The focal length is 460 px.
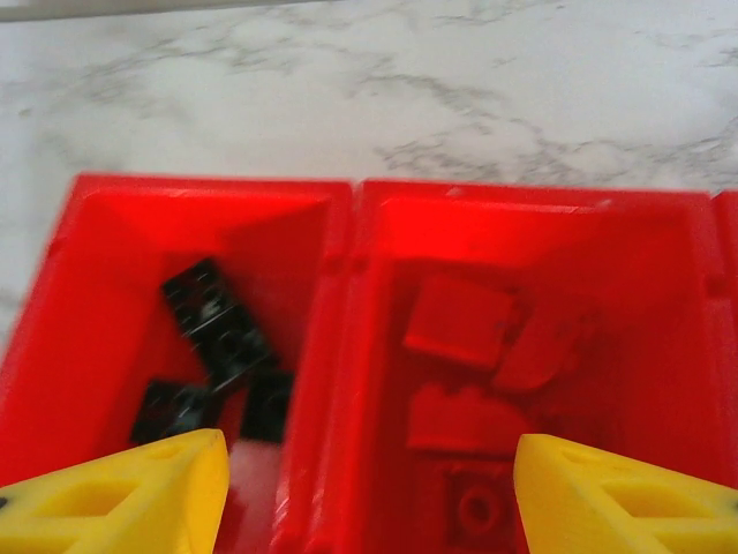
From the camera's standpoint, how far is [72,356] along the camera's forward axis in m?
0.18

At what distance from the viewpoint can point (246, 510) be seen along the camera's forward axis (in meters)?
0.20

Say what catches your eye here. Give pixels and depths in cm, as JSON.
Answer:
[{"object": "bins", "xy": [337, 266], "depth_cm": 15.6}]

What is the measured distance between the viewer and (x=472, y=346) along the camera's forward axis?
0.18 m

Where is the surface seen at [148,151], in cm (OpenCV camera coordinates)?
(-14.2, -8.3, 29.1)

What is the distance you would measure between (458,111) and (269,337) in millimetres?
171

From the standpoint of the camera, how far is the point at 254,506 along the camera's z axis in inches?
7.84

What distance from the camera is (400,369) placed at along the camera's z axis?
0.20 meters

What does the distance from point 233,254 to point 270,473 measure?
0.339ft

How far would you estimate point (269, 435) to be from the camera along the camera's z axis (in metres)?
0.19

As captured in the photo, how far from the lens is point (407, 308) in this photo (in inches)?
7.94

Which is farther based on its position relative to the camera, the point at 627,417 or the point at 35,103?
the point at 35,103

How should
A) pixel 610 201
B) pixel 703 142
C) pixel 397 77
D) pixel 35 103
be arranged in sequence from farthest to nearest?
pixel 35 103
pixel 397 77
pixel 703 142
pixel 610 201

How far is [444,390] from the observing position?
0.607 ft

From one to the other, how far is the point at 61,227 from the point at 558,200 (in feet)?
0.62

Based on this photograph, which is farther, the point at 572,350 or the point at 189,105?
the point at 189,105

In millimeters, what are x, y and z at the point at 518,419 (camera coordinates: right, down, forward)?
(57, 53, 174)

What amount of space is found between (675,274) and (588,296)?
0.04 metres
